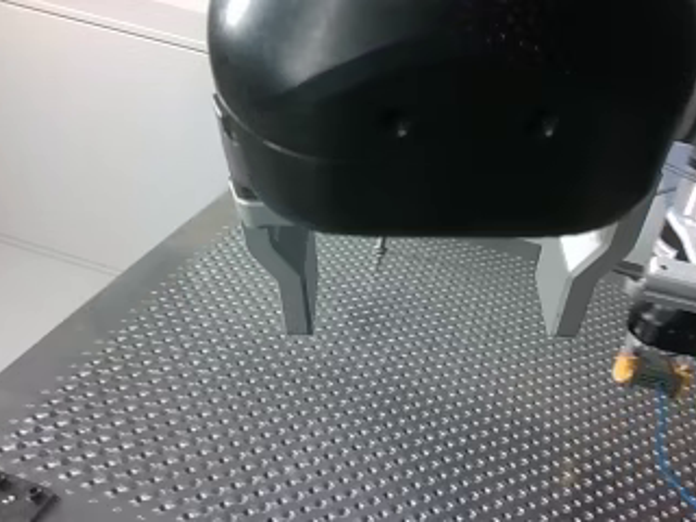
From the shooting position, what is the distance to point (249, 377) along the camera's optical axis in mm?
652

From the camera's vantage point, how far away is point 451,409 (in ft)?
2.145

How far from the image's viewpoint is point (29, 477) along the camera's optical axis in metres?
0.517

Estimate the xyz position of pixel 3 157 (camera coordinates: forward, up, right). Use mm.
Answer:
(1903, 285, -952)

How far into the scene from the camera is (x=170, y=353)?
26.12 inches

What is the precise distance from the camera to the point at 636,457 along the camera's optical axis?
0.634 m

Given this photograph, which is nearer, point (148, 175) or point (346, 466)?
point (346, 466)

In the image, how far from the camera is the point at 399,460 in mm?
588

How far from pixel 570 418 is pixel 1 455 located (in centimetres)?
52.1

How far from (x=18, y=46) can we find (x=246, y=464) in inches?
60.44

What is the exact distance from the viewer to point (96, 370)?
62.8 centimetres

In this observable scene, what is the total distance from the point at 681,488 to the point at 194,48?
1373 mm

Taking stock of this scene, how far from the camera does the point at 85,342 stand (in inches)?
25.95

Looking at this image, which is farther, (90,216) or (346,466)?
(90,216)

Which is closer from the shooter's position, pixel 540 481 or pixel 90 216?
pixel 540 481

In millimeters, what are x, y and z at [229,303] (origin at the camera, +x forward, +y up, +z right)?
(751, -48, -133)

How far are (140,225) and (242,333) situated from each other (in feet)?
4.153
